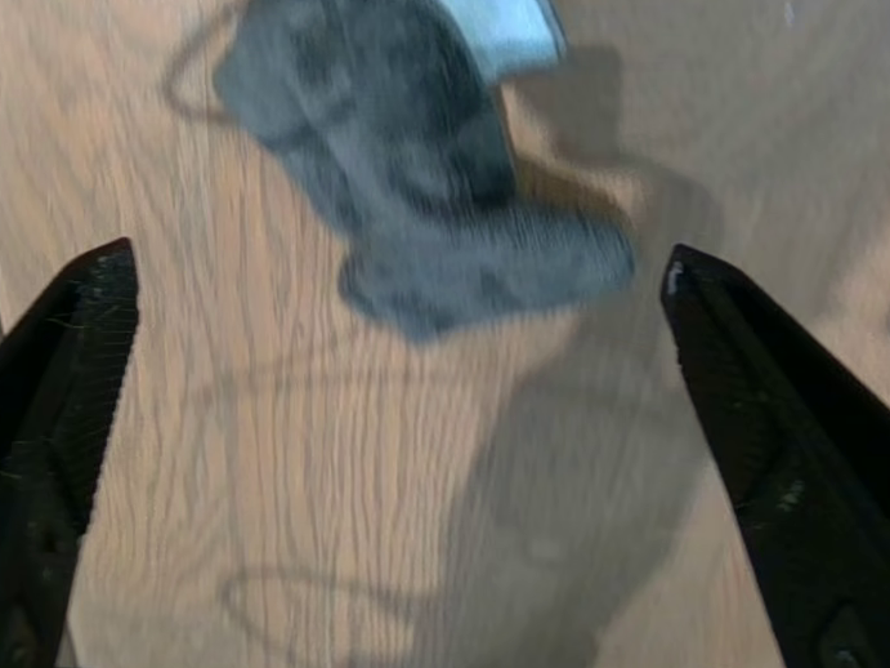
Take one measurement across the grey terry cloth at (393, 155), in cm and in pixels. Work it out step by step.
Real size ≈ 7.6 cm
Edges: (320, 215), (487, 81)
Apparent size = √((487 - 320)² + (215 - 81)²) = 214 px
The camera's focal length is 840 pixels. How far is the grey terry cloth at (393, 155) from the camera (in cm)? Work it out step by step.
Depth = focal length · real size / apparent size = 840 · 7.6 / 214 = 29.8 cm
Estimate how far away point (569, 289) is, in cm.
32.5
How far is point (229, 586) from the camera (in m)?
0.506
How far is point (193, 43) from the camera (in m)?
0.333
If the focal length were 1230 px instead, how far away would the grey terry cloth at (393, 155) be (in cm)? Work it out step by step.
Depth = focal length · real size / apparent size = 1230 · 7.6 / 214 = 43.7 cm
